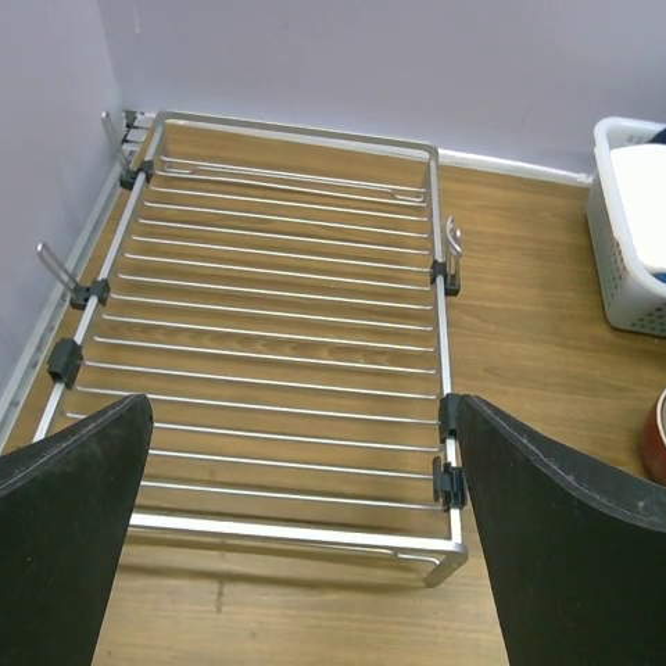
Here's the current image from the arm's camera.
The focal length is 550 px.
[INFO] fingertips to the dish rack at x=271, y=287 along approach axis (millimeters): 320
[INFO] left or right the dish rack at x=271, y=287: left
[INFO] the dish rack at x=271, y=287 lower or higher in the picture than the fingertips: higher
